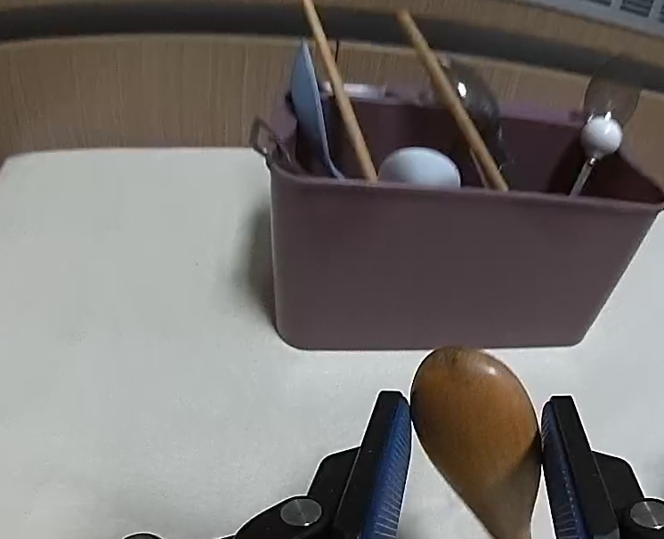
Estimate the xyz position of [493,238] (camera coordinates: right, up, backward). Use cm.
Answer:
(7.0, 1.4, -23.3)

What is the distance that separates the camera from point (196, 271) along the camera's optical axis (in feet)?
1.047

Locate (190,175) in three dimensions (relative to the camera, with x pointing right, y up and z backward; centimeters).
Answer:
(-10.5, 6.6, -38.8)

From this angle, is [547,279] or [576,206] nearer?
[576,206]

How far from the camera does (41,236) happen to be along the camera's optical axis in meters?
0.331

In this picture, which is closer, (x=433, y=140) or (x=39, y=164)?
(x=433, y=140)

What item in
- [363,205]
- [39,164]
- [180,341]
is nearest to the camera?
[363,205]

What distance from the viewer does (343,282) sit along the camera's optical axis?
249 mm

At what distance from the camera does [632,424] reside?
25.2 centimetres

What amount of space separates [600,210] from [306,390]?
0.534 ft

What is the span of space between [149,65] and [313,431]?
0.285 m

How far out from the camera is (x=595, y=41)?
0.366 metres

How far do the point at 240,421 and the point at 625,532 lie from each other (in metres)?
0.202

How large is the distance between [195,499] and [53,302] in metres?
0.148

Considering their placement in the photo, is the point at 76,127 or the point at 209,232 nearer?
the point at 209,232

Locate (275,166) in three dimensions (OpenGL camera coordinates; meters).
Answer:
(-0.023, 0.040, -0.215)

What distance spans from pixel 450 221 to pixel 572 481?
0.506 ft

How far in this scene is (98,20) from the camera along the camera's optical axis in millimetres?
349

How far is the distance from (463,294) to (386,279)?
0.130 feet

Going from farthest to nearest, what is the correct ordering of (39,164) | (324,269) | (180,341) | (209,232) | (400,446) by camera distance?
1. (39,164)
2. (209,232)
3. (180,341)
4. (324,269)
5. (400,446)

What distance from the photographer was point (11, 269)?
30.6cm

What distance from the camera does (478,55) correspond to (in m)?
0.382

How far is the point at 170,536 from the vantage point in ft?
0.664
